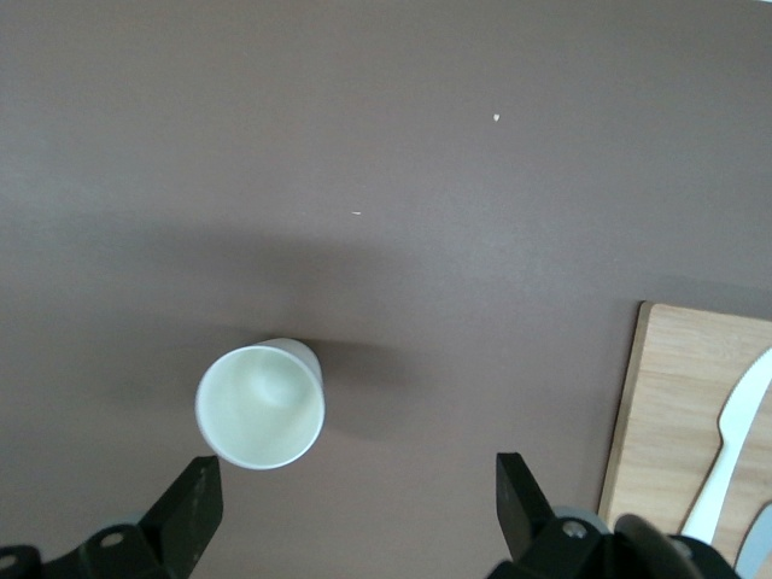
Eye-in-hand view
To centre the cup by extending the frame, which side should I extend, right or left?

Left.

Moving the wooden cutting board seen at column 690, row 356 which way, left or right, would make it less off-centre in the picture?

Left.

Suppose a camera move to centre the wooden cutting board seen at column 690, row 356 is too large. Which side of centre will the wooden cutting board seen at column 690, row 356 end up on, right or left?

Left.

